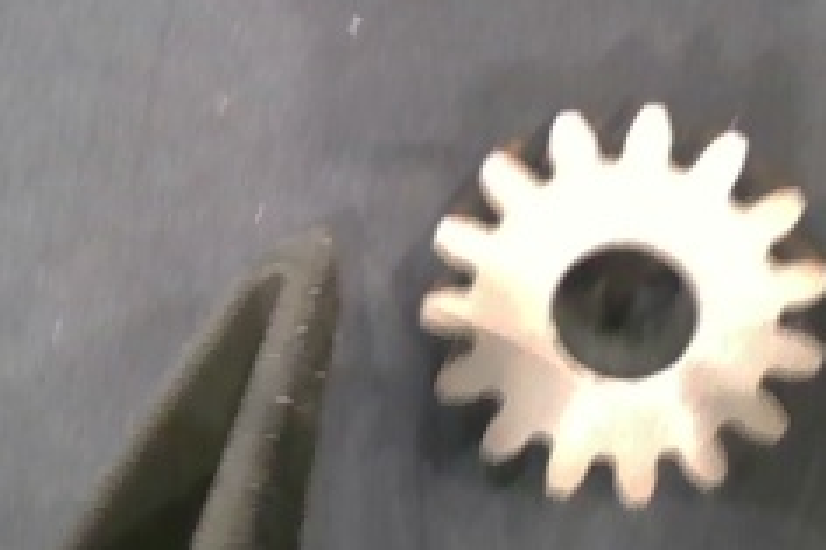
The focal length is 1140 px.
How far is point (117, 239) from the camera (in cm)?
14.5
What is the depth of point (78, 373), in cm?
15.0
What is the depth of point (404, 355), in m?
0.146
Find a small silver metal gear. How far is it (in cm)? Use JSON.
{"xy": [638, 211], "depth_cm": 12.1}
